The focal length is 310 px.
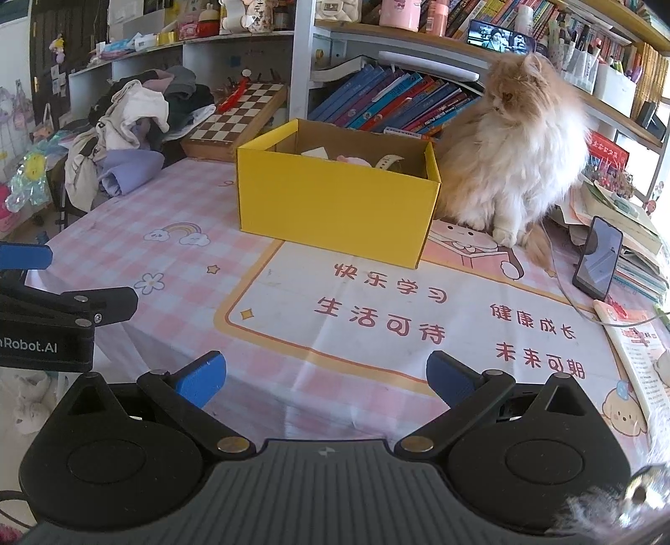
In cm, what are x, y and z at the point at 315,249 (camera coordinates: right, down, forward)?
(-1.0, -3.8, 39.2)

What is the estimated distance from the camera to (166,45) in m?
0.69

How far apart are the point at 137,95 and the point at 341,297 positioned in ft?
2.16

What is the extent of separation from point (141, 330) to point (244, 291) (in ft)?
0.38

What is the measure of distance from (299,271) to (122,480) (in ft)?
1.06

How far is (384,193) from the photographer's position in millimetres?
326

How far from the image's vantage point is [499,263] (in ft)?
1.36

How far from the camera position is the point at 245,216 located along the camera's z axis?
0.40 metres

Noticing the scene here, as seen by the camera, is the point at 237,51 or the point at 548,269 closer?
the point at 548,269

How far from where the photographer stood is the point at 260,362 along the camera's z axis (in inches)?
10.18

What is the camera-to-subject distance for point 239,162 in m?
0.35

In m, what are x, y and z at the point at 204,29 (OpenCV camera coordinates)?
(-0.338, -0.709, 0.627)

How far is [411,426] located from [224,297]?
0.22m

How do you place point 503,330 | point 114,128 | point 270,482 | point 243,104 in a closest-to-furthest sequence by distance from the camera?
point 270,482, point 503,330, point 114,128, point 243,104

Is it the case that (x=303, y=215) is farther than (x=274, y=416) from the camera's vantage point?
Yes

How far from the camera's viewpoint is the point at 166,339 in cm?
26.5

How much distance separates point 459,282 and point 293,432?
0.26m

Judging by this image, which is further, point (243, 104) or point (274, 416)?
point (243, 104)

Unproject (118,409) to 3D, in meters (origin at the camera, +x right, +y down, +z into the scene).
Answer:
(-0.050, 0.032, 0.060)

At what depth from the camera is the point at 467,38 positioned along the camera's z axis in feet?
1.53

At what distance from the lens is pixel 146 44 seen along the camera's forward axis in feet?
2.28

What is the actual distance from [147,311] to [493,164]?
48.8cm

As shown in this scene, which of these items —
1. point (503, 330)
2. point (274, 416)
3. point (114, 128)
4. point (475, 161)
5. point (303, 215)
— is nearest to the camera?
point (274, 416)
